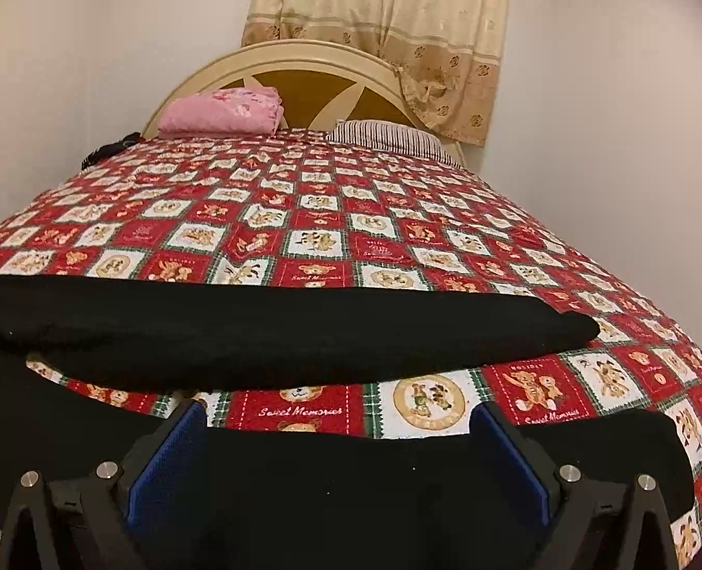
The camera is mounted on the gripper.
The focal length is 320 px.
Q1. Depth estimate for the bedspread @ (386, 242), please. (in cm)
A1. 48.4 cm

